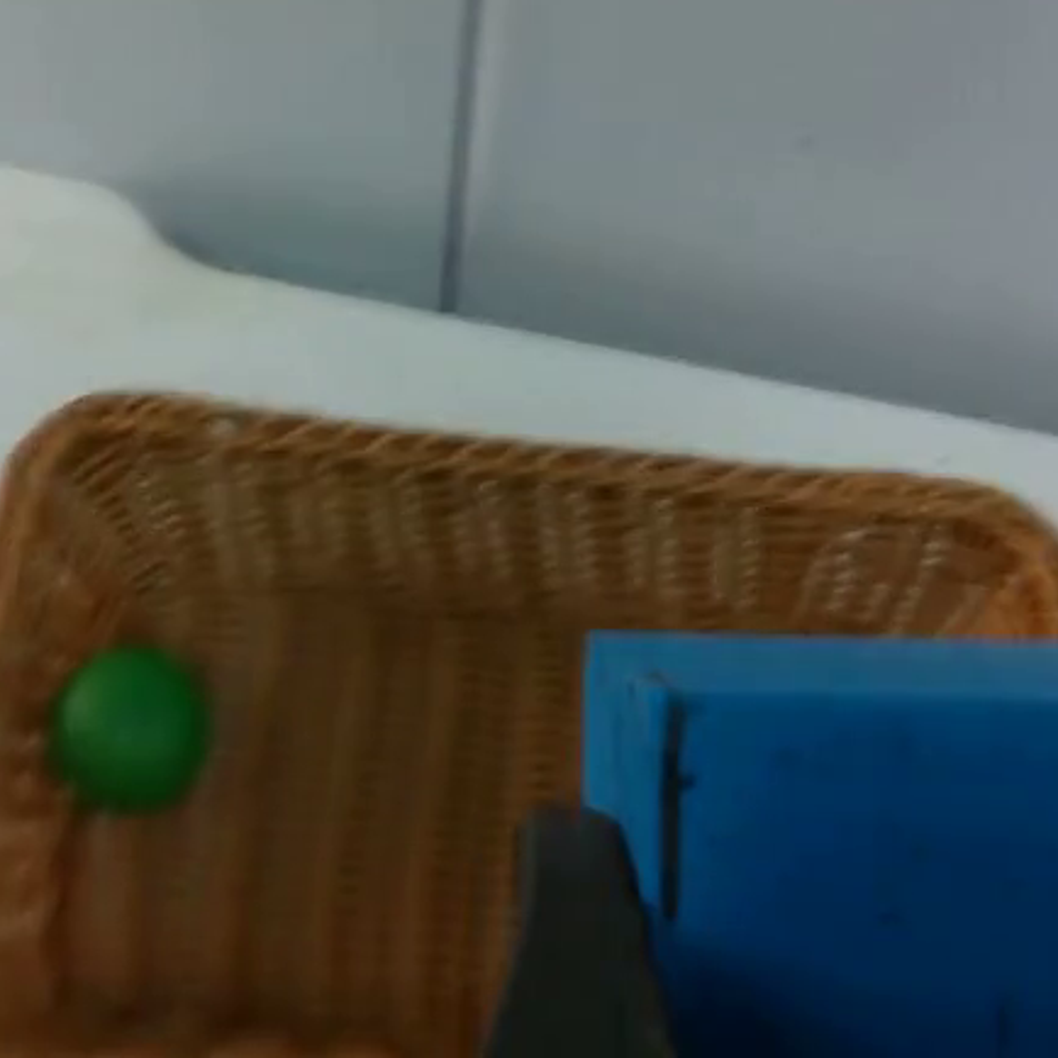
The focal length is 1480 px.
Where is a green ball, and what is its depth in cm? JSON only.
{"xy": [130, 717], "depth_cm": 38.7}
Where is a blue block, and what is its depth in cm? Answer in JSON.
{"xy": [888, 832], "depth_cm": 10.6}
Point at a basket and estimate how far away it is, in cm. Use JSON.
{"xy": [383, 596], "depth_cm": 44.8}
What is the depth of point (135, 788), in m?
0.39
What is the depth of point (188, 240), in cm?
58.5
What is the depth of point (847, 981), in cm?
10.5
